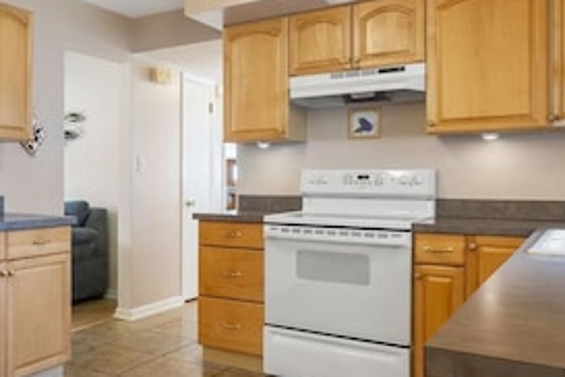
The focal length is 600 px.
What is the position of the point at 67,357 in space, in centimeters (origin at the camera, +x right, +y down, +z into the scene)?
(-119, 93, 310)

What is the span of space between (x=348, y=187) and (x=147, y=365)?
1.65 m

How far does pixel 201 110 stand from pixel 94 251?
5.70 ft

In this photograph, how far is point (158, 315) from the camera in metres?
4.87

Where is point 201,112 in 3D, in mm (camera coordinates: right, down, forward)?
(-822, -743, 5851)

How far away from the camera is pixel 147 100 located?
4917 millimetres

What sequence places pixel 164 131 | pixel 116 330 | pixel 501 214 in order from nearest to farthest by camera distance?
pixel 501 214 < pixel 116 330 < pixel 164 131

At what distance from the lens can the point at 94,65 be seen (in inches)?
207

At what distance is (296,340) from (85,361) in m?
1.32

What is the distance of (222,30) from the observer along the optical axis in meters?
3.99

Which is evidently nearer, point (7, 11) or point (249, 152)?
point (7, 11)

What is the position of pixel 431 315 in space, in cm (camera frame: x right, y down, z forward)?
(69, 63, 314)

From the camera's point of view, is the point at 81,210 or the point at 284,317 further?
the point at 81,210

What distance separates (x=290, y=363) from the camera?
3.38 meters

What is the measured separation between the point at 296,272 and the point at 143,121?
2.17 meters

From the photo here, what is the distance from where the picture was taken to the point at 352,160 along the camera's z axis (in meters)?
3.96

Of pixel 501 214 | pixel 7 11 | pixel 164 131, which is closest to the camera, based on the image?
pixel 7 11

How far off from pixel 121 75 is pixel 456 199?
2.67m

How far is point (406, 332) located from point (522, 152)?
1.23m

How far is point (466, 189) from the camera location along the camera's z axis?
3.73 metres

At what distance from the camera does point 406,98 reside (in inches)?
147

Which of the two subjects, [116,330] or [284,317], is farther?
[116,330]

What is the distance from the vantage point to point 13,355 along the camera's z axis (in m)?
2.76
